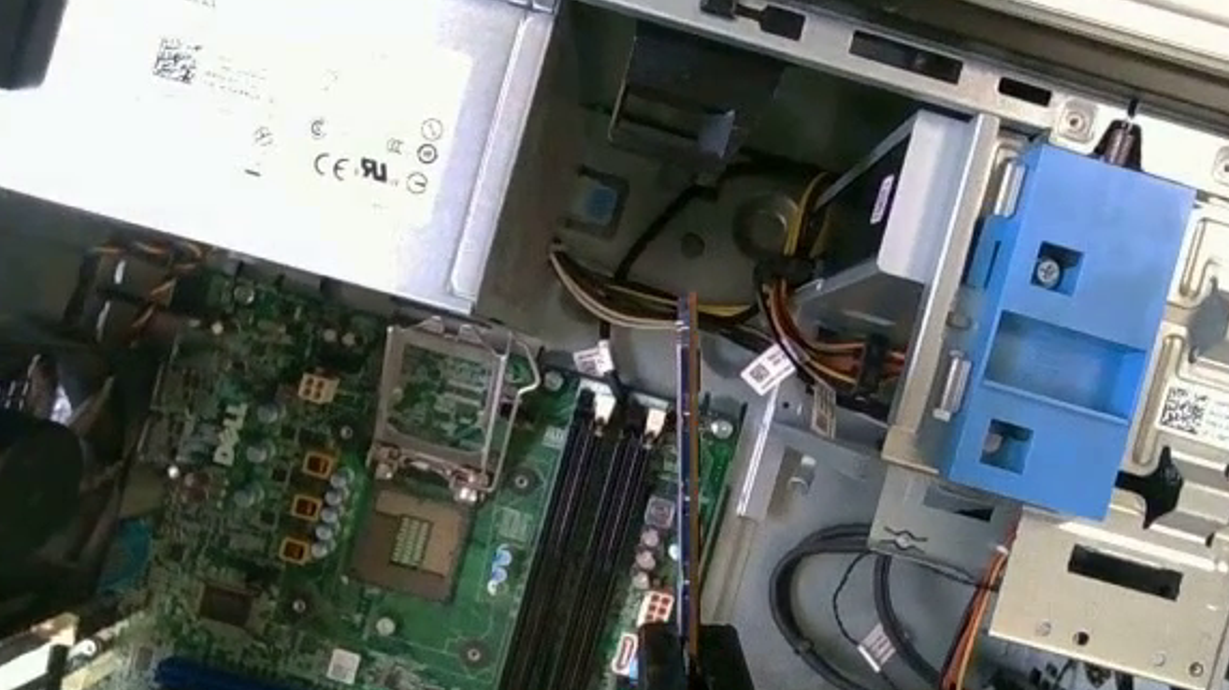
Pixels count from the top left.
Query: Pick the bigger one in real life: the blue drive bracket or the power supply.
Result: power supply
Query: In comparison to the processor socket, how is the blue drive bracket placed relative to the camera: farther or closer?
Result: closer
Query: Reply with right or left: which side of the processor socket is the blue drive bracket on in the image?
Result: right
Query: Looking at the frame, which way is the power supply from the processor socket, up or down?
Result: up
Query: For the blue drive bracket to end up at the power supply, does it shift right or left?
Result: left
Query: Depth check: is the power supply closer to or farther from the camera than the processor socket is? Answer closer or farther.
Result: closer
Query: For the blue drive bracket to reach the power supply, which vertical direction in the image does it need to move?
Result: up
